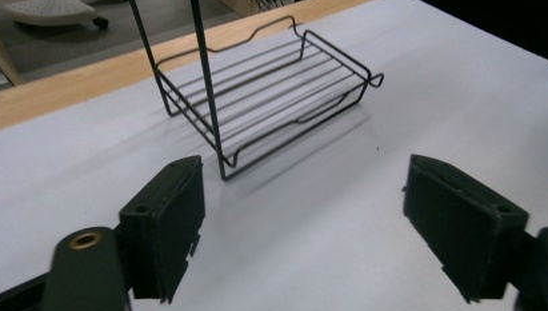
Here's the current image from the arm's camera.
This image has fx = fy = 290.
[request] Does the spot at pixel <158, 48> or the spot at pixel <44, 194> sit farther from the camera?
[reply] spot at pixel <158, 48>
[request] How far back from the lens is the spot at pixel <223, 32>, in mm?
[reply] 462
[request] Camera distance of the spot at pixel <246, 230>, in mm?
[reply] 238
[request] What's the distance to the spot at pixel <20, 195> from the camera position, in mm?
[reply] 240
[request] Depth comparison between the spot at pixel <204, 167> and the spot at pixel <300, 288>: which is farther?
[reply] spot at pixel <204, 167>
[request] Could you tell me how far apart the spot at pixel <223, 32> and the spot at pixel <44, 194> really are, in mm?
[reply] 338
